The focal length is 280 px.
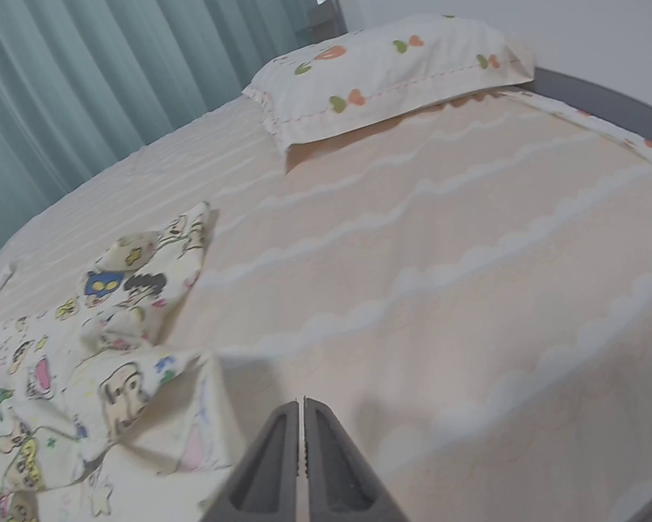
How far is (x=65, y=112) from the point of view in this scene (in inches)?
36.83

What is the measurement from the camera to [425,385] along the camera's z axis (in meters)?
0.121

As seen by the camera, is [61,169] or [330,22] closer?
[330,22]

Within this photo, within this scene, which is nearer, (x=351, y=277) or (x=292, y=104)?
(x=351, y=277)

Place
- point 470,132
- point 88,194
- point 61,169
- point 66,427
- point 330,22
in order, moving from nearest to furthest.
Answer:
point 66,427
point 470,132
point 88,194
point 330,22
point 61,169

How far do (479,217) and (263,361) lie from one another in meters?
0.171

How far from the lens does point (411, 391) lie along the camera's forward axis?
0.120m

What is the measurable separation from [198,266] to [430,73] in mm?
373

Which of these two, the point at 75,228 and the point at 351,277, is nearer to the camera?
the point at 351,277

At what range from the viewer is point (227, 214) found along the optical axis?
28.2 centimetres

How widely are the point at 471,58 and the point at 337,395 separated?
0.443 metres

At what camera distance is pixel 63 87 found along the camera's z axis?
86.3 centimetres

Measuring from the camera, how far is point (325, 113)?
30.6 centimetres

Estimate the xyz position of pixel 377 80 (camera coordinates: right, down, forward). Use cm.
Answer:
(6.9, -22.4, 31.2)

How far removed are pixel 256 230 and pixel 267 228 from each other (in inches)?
0.43

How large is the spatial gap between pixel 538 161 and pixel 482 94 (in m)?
0.205

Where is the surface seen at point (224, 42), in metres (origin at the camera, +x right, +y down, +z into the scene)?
(-0.461, -1.053, 1.064)

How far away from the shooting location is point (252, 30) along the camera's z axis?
109.1 centimetres

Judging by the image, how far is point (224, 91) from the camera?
1199 mm

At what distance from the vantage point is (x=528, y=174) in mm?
203

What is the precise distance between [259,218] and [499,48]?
0.423m

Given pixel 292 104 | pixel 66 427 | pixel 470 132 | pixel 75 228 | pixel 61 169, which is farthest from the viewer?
pixel 61 169

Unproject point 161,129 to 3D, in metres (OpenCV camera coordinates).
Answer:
(-0.825, -0.678, 1.187)
